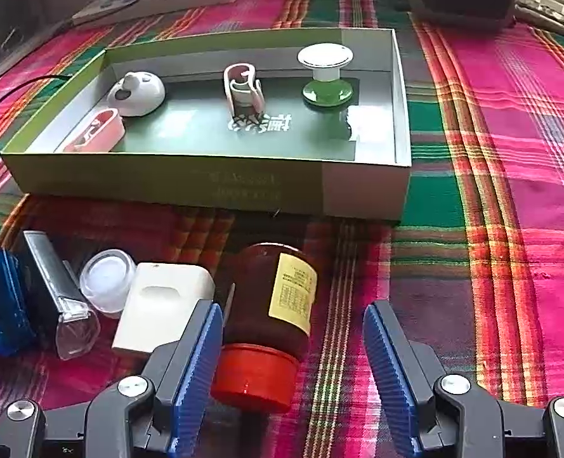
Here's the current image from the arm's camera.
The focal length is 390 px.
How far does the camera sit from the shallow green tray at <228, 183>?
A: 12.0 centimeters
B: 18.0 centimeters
B

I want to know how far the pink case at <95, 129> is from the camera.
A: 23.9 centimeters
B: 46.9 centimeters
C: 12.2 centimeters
A

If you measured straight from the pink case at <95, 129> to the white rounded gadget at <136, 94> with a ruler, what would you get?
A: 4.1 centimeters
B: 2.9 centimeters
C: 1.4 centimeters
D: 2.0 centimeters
A

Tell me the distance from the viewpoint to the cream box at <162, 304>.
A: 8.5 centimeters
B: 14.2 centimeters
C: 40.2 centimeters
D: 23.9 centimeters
B

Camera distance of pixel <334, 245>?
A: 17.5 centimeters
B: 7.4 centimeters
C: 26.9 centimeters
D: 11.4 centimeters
A

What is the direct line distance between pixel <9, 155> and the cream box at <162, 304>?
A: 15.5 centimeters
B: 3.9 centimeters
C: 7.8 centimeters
A

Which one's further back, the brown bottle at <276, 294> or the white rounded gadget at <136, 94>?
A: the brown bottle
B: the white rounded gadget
B

